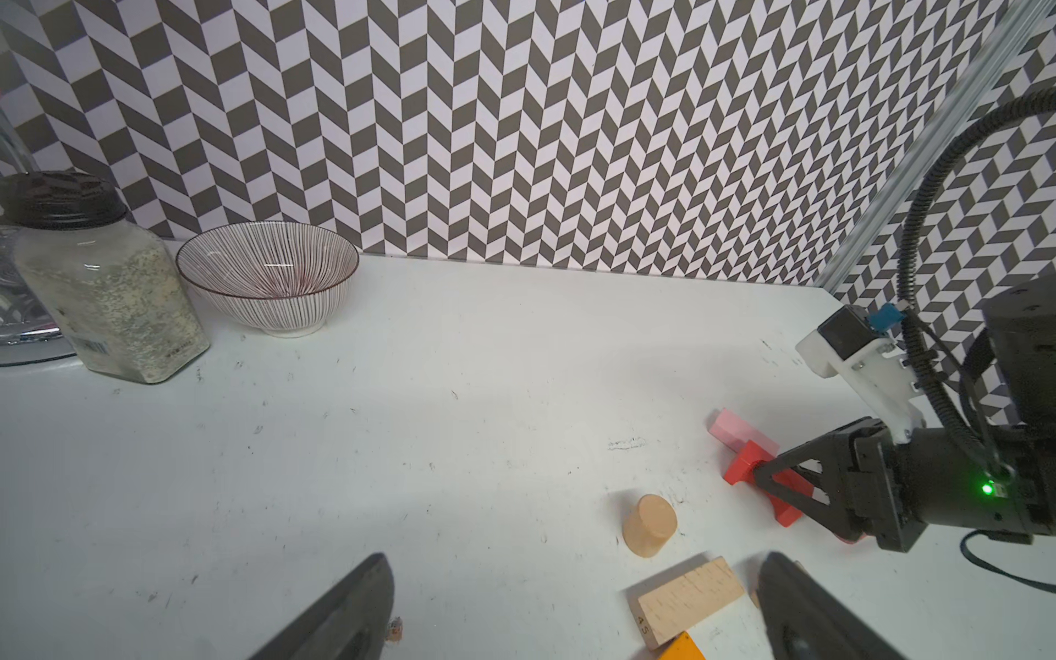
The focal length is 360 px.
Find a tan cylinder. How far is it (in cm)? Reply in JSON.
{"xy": [650, 526], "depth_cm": 24.3}
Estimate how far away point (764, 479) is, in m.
0.30
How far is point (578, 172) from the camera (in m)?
0.49
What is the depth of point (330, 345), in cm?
32.4
